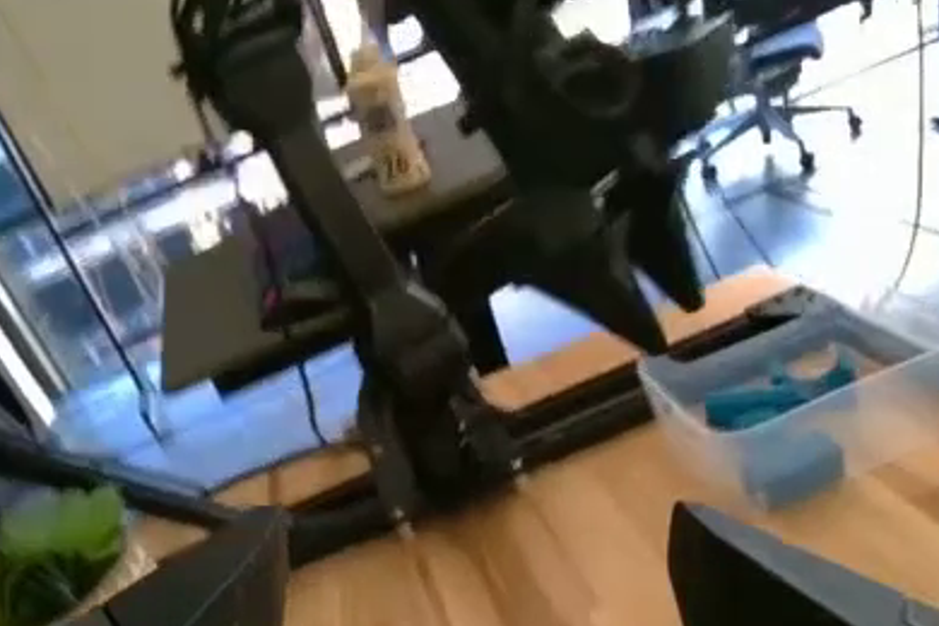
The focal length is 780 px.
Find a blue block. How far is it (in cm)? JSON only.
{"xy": [786, 473], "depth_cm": 55.0}
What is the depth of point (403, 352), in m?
0.605
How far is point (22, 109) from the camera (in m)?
2.803
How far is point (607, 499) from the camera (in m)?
0.621
